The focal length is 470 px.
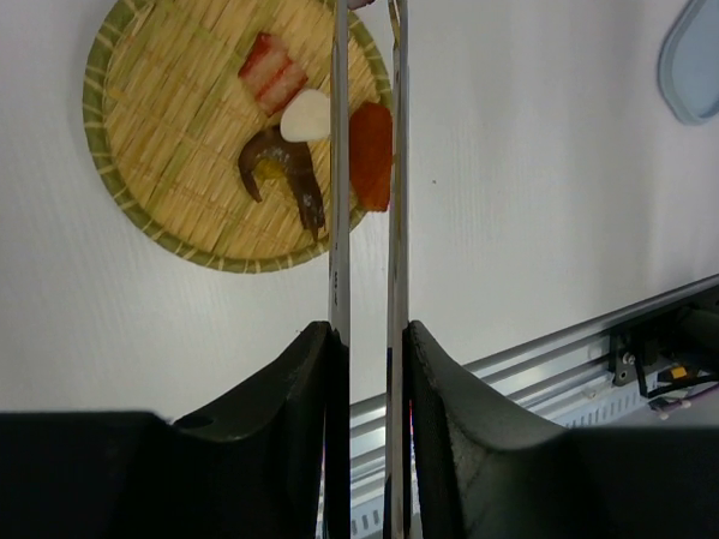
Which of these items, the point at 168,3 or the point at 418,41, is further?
the point at 418,41

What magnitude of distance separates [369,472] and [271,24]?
0.348 meters

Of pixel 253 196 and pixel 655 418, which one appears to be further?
pixel 655 418

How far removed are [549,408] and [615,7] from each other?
14.30 inches

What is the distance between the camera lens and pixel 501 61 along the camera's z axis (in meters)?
0.346

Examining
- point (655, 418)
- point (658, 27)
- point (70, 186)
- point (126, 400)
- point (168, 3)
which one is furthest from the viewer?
point (655, 418)

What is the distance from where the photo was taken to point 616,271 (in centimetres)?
45.4

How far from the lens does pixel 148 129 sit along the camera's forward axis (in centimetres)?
26.0

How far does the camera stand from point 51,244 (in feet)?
0.884

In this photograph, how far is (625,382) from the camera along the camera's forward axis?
0.493m

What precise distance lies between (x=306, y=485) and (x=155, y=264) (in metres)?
0.245

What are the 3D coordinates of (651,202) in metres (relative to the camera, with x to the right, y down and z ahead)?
(0.281, -0.065, 0.446)

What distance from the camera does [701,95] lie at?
1.406ft

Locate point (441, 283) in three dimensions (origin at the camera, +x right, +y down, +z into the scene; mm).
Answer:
(66, 12, 380)

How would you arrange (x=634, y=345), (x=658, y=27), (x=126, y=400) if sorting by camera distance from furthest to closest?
(x=634, y=345)
(x=658, y=27)
(x=126, y=400)

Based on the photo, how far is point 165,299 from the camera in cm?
30.2

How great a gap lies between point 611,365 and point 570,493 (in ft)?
1.726

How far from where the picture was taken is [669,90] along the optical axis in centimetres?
41.0

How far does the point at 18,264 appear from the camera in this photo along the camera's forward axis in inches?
10.48

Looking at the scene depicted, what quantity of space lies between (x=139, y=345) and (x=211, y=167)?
0.410ft

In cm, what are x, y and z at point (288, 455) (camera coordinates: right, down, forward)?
(-1.0, 2.7, 6.7)

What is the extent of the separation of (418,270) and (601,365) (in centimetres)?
25.8
